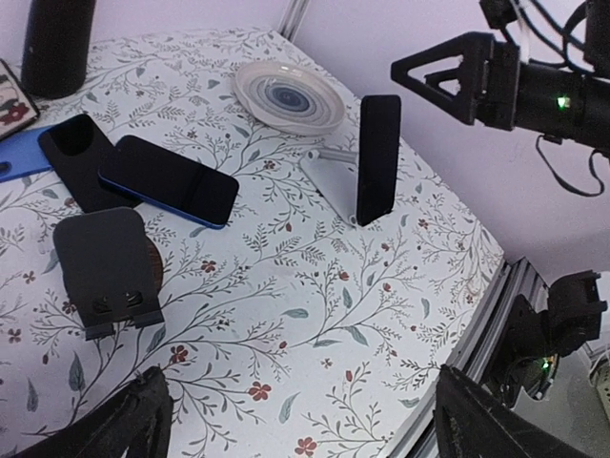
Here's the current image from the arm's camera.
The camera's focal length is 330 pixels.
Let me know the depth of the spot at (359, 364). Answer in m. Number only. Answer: 0.293
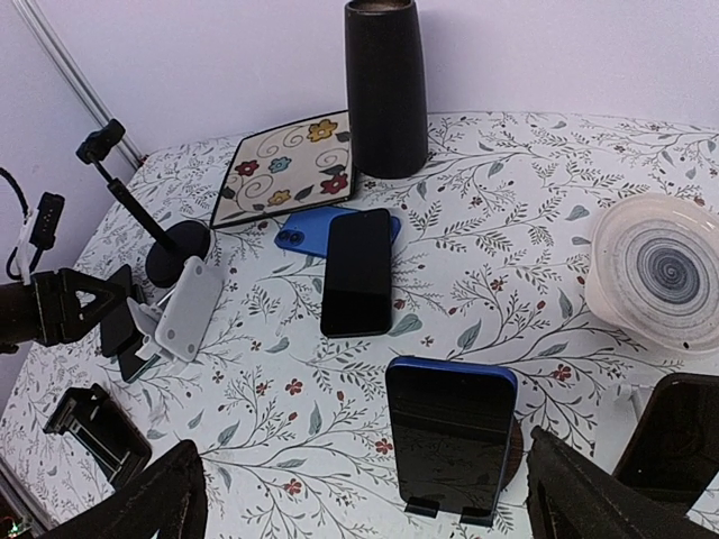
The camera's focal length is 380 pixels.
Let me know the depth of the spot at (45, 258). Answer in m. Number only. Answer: 0.601
